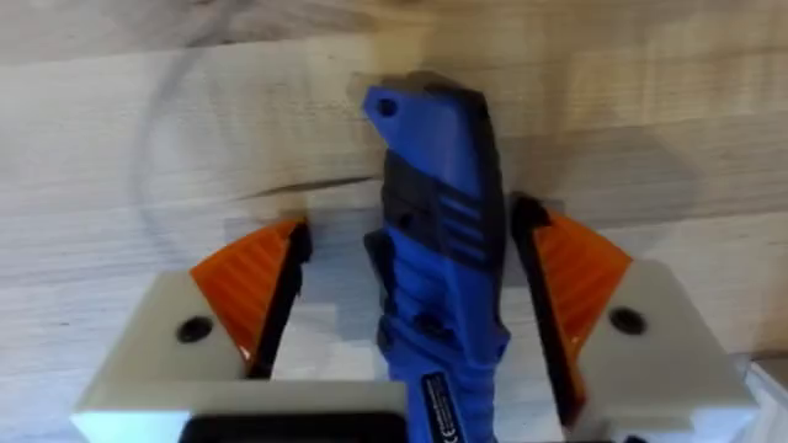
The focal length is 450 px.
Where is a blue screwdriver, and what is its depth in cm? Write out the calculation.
Location: (437, 272)
Edge pixels: (371, 261), (504, 256)
Size in the image = √((504 − 371)² + (261 − 256)²) = 133 px
Physical size ≈ 5.9 cm
Distance from the camera = focal length × physical size / size in the image = 450 × 5.9 / 133 = 20.0 cm
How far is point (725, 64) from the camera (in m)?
0.206
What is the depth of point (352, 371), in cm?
23.9
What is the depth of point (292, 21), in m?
0.190
